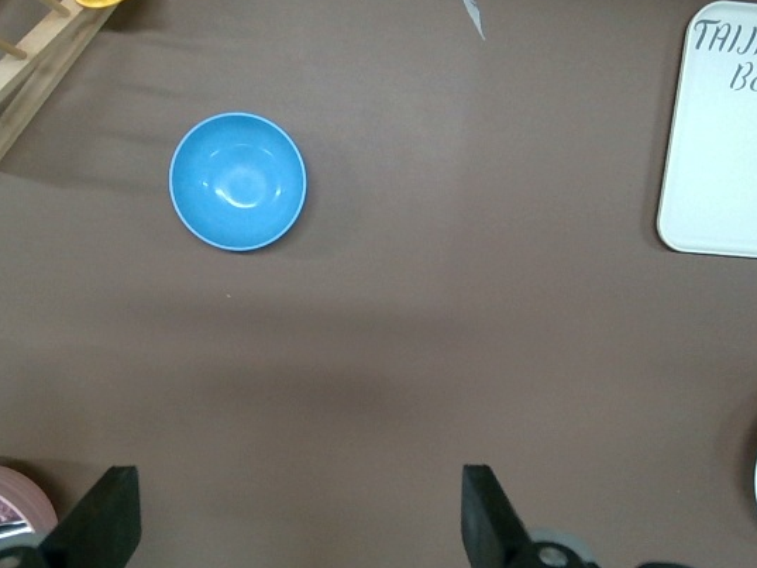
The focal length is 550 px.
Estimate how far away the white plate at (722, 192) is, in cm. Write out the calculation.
True size ≈ 27.1 cm
Opposite edges: (721, 2), (721, 254)
Size in the image = 254 − 2 = 252 px
Distance = focal length × true size ÷ size in the image = 550 × 27.1 ÷ 252 = 59.1 cm
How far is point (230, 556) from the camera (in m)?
0.648
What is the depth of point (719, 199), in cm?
60.3
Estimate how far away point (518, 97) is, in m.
0.586
